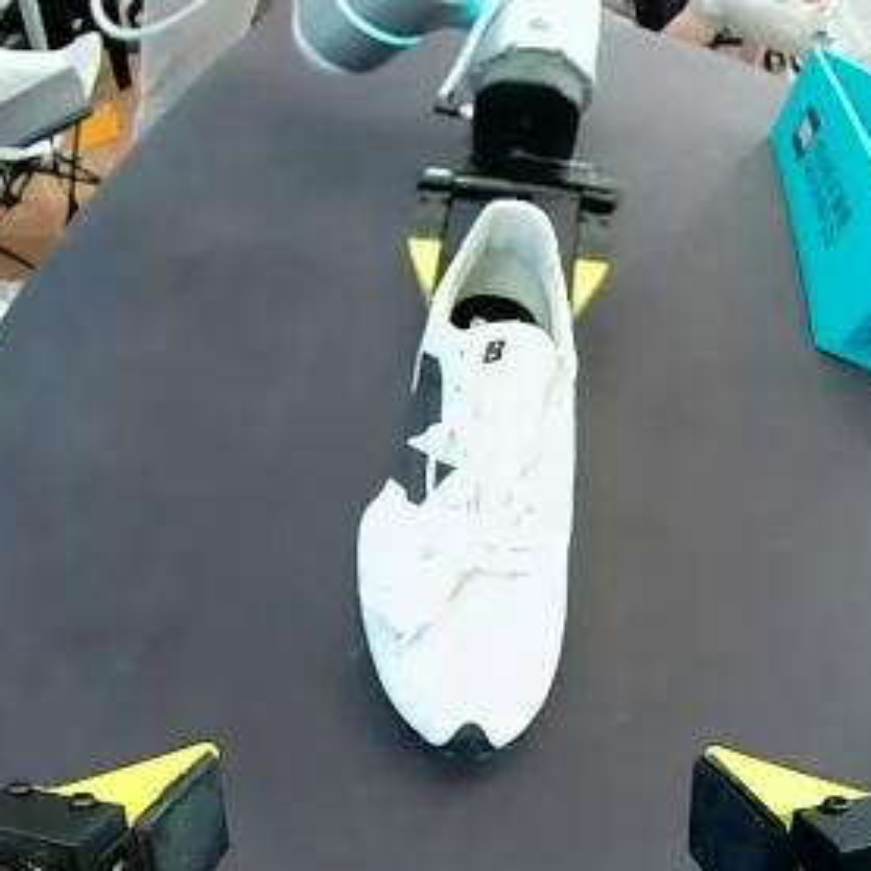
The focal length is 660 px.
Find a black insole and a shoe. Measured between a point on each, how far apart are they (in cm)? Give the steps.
Black insole: pixel (468, 305), depth ~ 36.5 cm
Shoe: pixel (462, 546), depth ~ 29.6 cm
Offset across the image ~ 13.5 cm
Depth offset = 36.5 - 29.6 = 6.9 cm
Total distance = sqrt(offset across the image**2 + depth offset**2) = sqrt(13.5**2 + 6.9**2) = 15.2 cm
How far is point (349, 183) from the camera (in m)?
0.50
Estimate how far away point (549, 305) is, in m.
0.36
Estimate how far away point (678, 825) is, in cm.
32.3
